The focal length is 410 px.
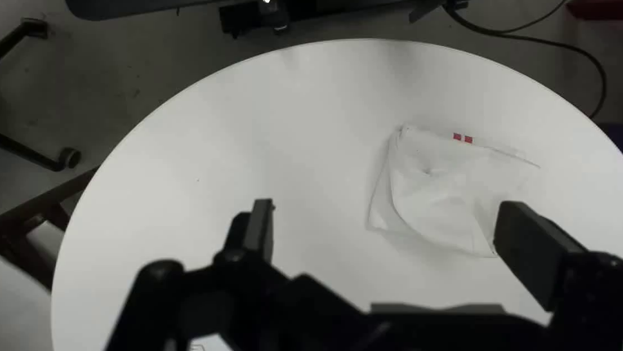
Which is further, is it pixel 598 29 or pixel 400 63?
pixel 598 29

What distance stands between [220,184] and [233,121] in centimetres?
8.8

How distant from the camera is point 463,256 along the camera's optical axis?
574 millimetres

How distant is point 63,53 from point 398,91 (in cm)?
125.4

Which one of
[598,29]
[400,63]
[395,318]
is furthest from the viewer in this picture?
[598,29]

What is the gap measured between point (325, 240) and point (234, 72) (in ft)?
0.847

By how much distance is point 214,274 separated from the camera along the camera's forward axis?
0.365 feet

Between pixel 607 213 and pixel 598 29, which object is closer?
pixel 607 213

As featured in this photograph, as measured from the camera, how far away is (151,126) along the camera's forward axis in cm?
55.0

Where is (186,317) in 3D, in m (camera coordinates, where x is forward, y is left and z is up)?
(0.100, 0.030, -0.035)

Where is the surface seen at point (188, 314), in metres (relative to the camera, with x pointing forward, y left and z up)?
(0.102, 0.030, -0.034)

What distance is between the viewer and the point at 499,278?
1.906 ft

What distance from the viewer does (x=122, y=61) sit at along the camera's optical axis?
132.9 cm

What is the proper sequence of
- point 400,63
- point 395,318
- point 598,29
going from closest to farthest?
point 395,318 < point 400,63 < point 598,29

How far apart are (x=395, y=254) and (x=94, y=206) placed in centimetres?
43.1

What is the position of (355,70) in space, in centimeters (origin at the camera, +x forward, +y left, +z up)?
(51.9, -5.6, 13.4)

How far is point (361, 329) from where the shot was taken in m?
0.082

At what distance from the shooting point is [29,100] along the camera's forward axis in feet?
4.495

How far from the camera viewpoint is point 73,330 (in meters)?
0.623

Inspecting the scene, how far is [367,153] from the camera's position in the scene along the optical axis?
0.543m

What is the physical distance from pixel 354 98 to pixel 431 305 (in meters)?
0.317

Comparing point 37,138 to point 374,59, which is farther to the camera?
point 37,138
